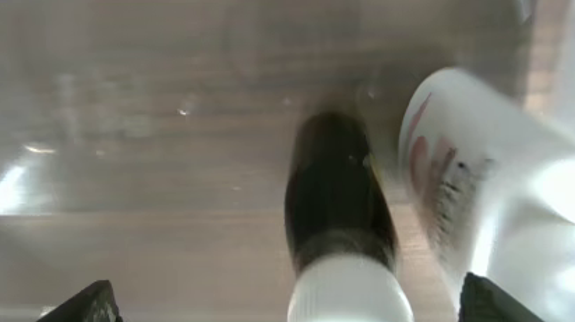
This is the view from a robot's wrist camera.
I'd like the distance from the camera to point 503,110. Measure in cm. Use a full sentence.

From where the picture was taken, point 503,110 is about 13.7 centimeters away.

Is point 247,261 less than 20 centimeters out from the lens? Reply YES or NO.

NO

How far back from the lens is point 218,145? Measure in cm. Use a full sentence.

Along the camera's viewing axis, point 218,145 is 21.3 centimeters out.

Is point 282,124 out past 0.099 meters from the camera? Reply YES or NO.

YES

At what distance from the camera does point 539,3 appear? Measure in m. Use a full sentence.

The range from the camera to point 539,3 is 0.182 meters.

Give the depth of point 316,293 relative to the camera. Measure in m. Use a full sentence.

Looking through the camera, point 316,293 is about 0.111 meters away.

